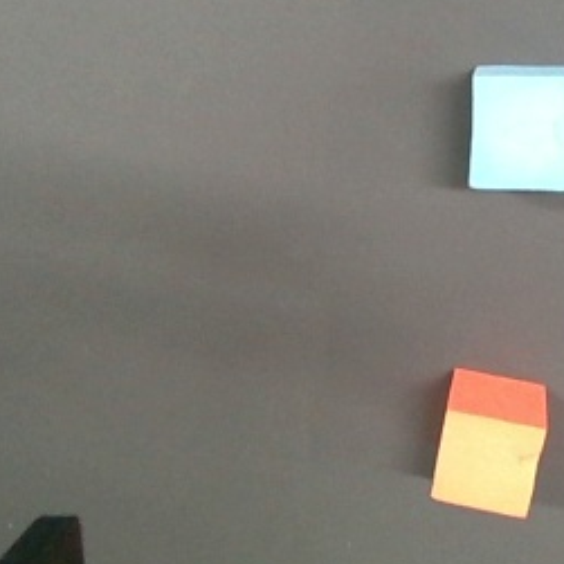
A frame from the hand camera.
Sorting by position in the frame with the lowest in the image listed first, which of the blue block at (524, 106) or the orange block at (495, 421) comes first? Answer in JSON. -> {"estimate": "the orange block"}
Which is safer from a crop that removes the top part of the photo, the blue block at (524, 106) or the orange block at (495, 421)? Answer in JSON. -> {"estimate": "the orange block"}
